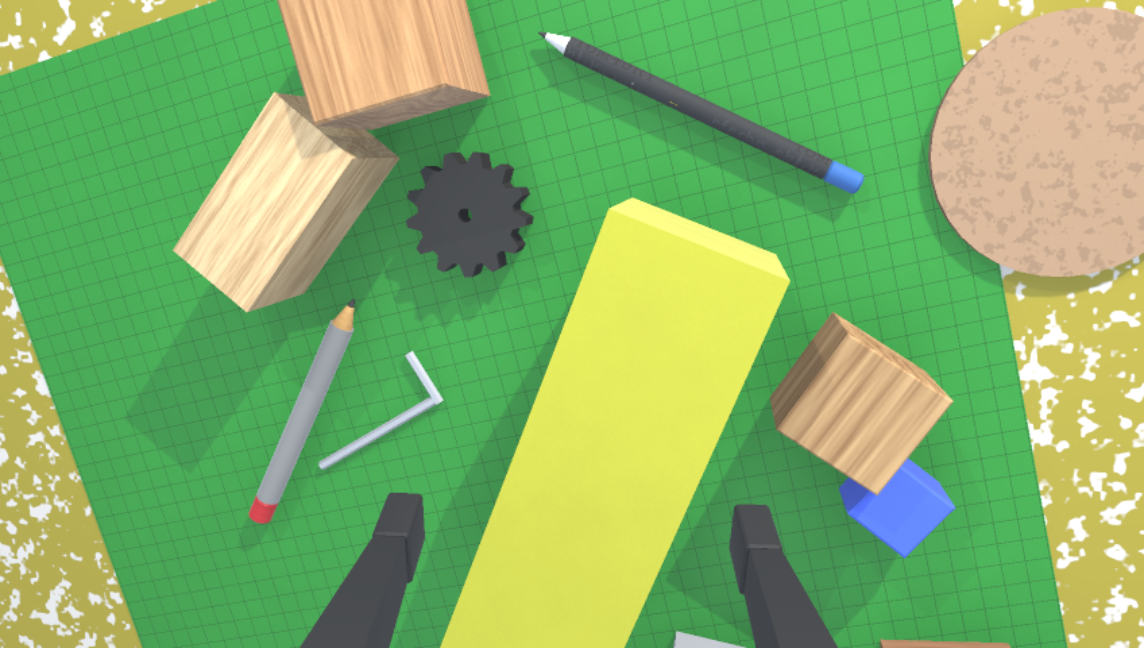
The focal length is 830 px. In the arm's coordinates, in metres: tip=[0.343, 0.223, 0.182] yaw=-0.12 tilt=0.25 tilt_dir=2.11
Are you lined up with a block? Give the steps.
Block: pixel (618, 432)
Where the gripper would land: (625, 400)
Offset right in the image ≈ -0.002 m
Offset up in the image ≈ -0.011 m
Image right, in the arm's axes = (cos(yaw), sin(yaw)) = (cos(-0.12), sin(-0.12)) = (0.993, -0.120)
Image up, in the arm's axes = (-sin(yaw), cos(yaw)) = (0.120, 0.993)
Move = offset right × image right + offset up × image up = -0.002 × (0.993, -0.120) + (-0.011) × (0.120, 0.993) = (-0.003, -0.011) m
Target = tip + move = (0.343, 0.223) + (-0.003, -0.011) = (0.340, 0.212) m
Length of the move = √((-0.003)² + (-0.011)²) = 0.011 m
Lined up (within 0.02 m)? 0.011 < 0.02, so yes
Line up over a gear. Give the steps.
Gear: pixel (453, 219)
Where the gripper would land: (625, 400)
Offset right in the image ≈ -0.076 m
Offset up in the image ≈ 0.051 m
Image right, in the arm's axes = (cos(yaw), sin(yaw)) = (cos(-0.12), sin(-0.12)) = (0.993, -0.120)
Image up, in the arm's axes = (-sin(yaw), cos(yaw)) = (0.120, 0.993)
Move = offset right × image right + offset up × image up = -0.076 × (0.993, -0.120) + 0.051 × (0.120, 0.993) = (-0.069, 0.060) m
Target = tip + move = (0.343, 0.223) + (-0.069, 0.060) = (0.274, 0.283) m
Length of the move = √((-0.069)² + 0.060²) = 0.091 m
Lined up before moving (within 0.02 m)? 0.091 ≥ 0.02, so no
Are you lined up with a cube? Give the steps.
Cube: pixel (382, 58)
Where the gripper would land: (625, 400)
Offset right in the image ≈ -0.088 m
Offset up in the image ≈ 0.107 m
Image right, in the arm's axes = (cos(yaw), sin(yaw)) = (cos(-0.12), sin(-0.12)) = (0.993, -0.120)
Image up, in the arm's axes = (-sin(yaw), cos(yaw)) = (0.120, 0.993)
Move = offset right × image right + offset up × image up = -0.088 × (0.993, -0.120) + 0.107 × (0.120, 0.993) = (-0.075, 0.117) m
Target = tip + move = (0.343, 0.223) + (-0.075, 0.117) = (0.268, 0.340) m
Length of the move = √((-0.075)² + 0.117²) = 0.139 m
Lined up (within 0.02 m)? 0.139 ≥ 0.02, so no
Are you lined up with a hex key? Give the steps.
Hex key: pixel (393, 423)
Where the gripper would land: (625, 400)
Offset right in the image ≈ -0.107 m
Offset up in the image ≈ -0.039 m
Image right, in the arm's axes = (cos(yaw), sin(yaw)) = (cos(-0.12), sin(-0.12)) = (0.993, -0.120)
Image up, in the arm's axes = (-sin(yaw), cos(yaw)) = (0.120, 0.993)
Move = offset right × image right + offset up × image up = -0.107 × (0.993, -0.120) + (-0.039) × (0.120, 0.993) = (-0.111, -0.026) m
Target = tip + move = (0.343, 0.223) + (-0.111, -0.026) = (0.232, 0.197) m
Length of the move = √((-0.111)² + (-0.026)²) = 0.114 m
Lined up (within 0.02 m)? 0.114 ≥ 0.02, so no
